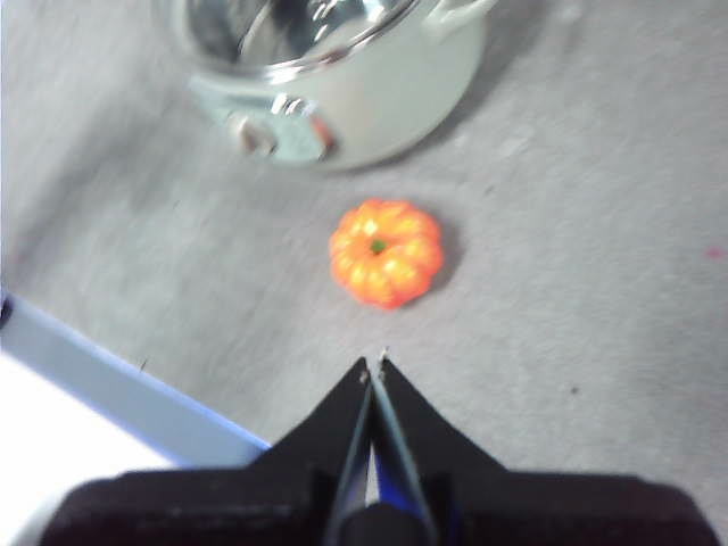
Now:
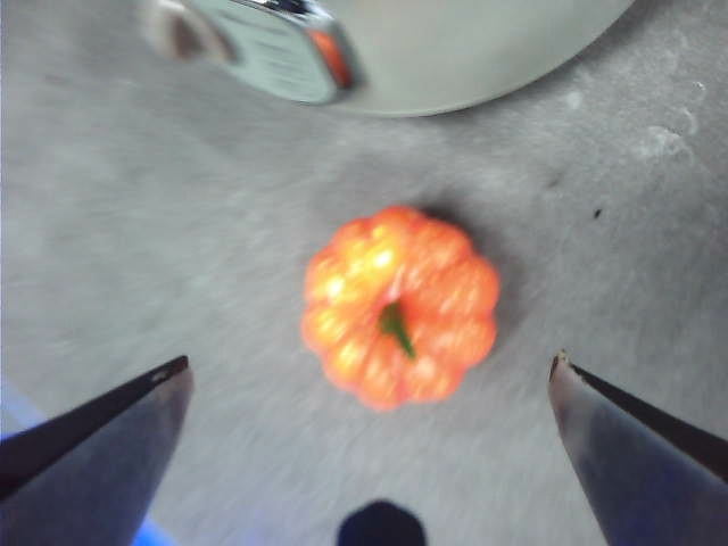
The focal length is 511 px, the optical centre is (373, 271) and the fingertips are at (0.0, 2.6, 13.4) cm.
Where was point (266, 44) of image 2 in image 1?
[289, 130]
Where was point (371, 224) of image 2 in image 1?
[358, 208]
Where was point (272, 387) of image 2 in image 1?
[324, 333]
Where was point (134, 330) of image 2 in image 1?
[238, 323]
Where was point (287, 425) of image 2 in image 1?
[337, 352]
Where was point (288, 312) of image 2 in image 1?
[326, 289]
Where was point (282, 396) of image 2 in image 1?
[331, 337]
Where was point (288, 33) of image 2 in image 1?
[298, 120]
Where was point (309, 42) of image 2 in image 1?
[308, 123]
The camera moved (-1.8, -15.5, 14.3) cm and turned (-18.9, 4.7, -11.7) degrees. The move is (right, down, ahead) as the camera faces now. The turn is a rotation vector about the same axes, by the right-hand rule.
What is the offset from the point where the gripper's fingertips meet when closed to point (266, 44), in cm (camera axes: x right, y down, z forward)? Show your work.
Match in image 1: (289, 130)
Lens distortion: small
Without the rotation = (289, 130) rotated by (18.9, -4.7, 11.7) degrees = (282, -104)
Parallax in y = -104 - 44 = -148 px
Pixels from centre = -104 - 271 = -375 px
Depth = (focal length × move down - pixels from centre × move ahead) / parallax = (511 × (-15.5) - (-375) × 14.3) / (-148) = (-7920.5 - (-5362.5)) / (-148) = -2558 / (-148) = 17.3 cm
Right of the camera = (x - centre x) × depth / focal length = (266 - 373) × 17.3 / 511 = -3.6 cm
Down from the camera = (y - centre y) × depth / focal length = (44 - 271) × 17.3 / 511 = -7.7 cm
From the fingertips = (right, down, depth) - fingertips = (-3.6, -7.7, 17.3) - (0.0, 2.6, 13.4) = (-3.6, -10.3, 3.9) cm
Between the fingers? no
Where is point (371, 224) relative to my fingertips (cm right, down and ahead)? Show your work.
Match in image 1: (358, 208)
Lens distortion: small
Without the rotation = (358, 208) rotated by (18.9, -4.7, 11.7) degrees = (345, 16)
Parallax in y = 16 - 224 = -208 px
Pixels from centre = 16 - 271 = -255 px
Depth = (focal length × move down - pixels from centre × move ahead) / parallax = (511 × (-15.5) - (-255) × 14.3) / (-208) = (-7920.5 - (-3646.5)) / (-208) = -4274 / (-208) = 20.5 cm
Right of the camera = (x - centre x) × depth / focal length = (371 - 373) × 20.5 / 511 = -0.1 cm
Down from the camera = (y - centre y) × depth / focal length = (224 - 271) × 20.5 / 511 = -1.9 cm
From the fingertips = (right, down, depth) - fingertips = (-0.1, -1.9, 20.5) - (0.0, 2.6, 13.4) = (-0.1, -4.5, 7.1) cm
Between the fingers? no
